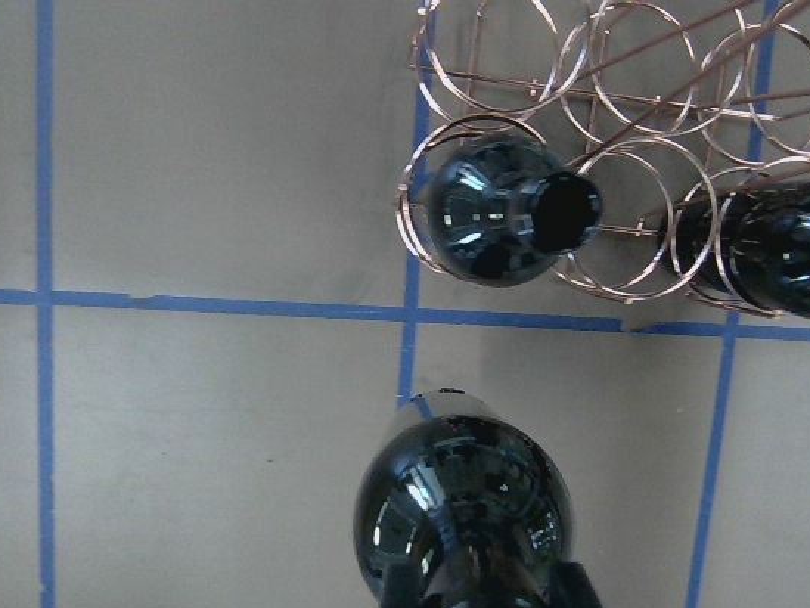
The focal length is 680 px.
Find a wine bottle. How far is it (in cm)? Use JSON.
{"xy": [486, 188], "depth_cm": 29.1}
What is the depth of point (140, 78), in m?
0.440
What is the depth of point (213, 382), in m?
0.474
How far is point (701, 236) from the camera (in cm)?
39.7
